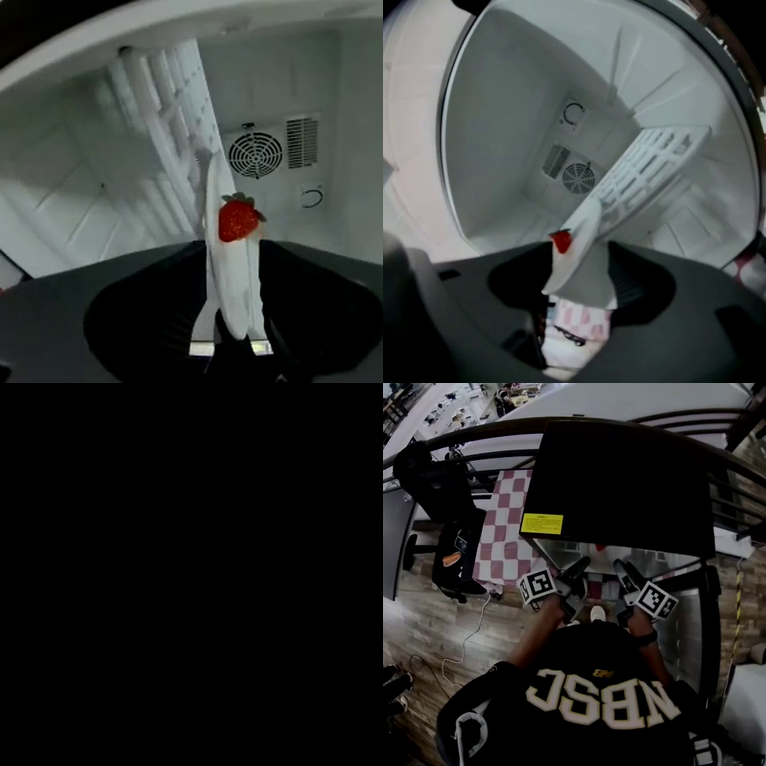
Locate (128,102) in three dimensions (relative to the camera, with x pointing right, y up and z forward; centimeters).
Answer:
(-9.3, 12.1, 27.1)

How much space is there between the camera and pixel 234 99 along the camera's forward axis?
0.782 ft

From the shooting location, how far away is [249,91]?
0.745ft

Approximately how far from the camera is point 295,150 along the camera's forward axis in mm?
272

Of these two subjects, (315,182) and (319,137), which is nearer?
(319,137)

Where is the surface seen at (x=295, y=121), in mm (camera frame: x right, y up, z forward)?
(138, 92, 242)

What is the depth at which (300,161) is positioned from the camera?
0.932 ft

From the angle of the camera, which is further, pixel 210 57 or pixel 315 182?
pixel 315 182

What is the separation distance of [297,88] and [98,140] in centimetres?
30.4

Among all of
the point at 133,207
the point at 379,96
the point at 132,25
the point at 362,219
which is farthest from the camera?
the point at 133,207

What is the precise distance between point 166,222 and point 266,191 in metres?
0.215

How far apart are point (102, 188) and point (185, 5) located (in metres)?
0.346

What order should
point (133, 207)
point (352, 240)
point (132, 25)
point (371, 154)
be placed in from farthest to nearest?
1. point (133, 207)
2. point (352, 240)
3. point (371, 154)
4. point (132, 25)

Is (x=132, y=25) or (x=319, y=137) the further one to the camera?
(x=319, y=137)

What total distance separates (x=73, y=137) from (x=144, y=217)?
208mm

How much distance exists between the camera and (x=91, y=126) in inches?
11.80

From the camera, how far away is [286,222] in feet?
1.230

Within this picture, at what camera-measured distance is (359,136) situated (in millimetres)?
189

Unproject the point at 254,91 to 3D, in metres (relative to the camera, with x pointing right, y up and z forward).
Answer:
(0.075, 0.124, 0.226)

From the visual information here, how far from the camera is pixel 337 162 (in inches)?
10.39

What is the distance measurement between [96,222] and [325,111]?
37.7cm

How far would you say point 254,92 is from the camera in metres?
0.227

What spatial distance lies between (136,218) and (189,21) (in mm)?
410
